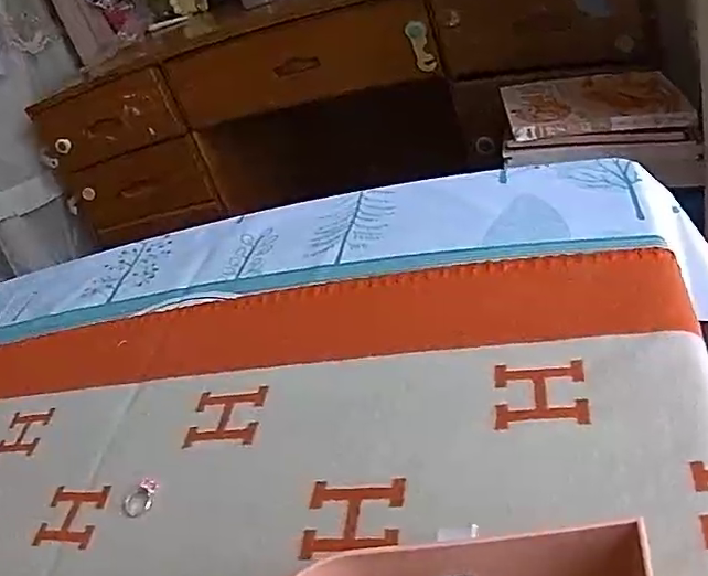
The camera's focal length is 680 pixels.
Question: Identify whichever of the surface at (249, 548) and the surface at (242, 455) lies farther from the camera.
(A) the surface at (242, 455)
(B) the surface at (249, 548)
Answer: A

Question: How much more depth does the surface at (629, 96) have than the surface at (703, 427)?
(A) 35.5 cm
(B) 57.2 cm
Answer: B

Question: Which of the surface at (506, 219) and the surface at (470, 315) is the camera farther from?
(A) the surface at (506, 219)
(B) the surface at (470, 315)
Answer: A

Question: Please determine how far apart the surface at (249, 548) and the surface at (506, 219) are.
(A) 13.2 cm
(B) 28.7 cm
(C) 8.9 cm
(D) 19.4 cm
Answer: B

